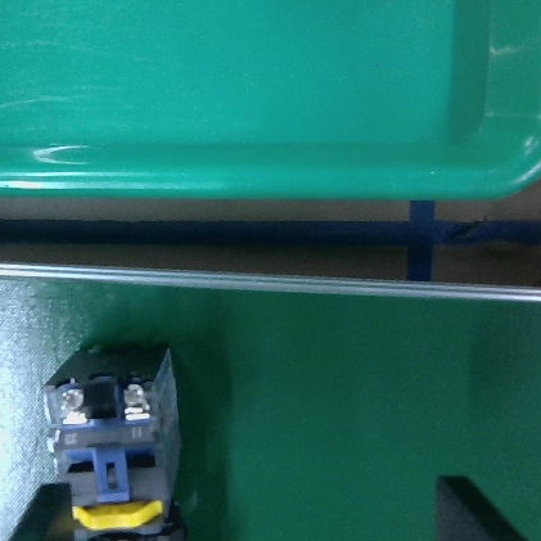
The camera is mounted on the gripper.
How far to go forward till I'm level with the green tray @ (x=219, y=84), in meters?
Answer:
0.09
